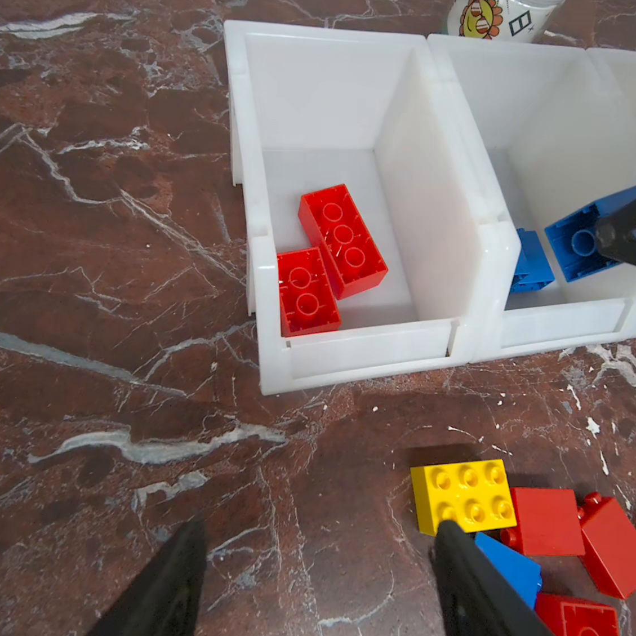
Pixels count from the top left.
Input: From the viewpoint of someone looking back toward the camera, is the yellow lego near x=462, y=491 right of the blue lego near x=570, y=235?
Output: yes
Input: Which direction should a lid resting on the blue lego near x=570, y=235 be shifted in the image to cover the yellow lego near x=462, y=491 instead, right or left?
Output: left
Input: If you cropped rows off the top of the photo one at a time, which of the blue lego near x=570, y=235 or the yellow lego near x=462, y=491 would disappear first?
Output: the blue lego
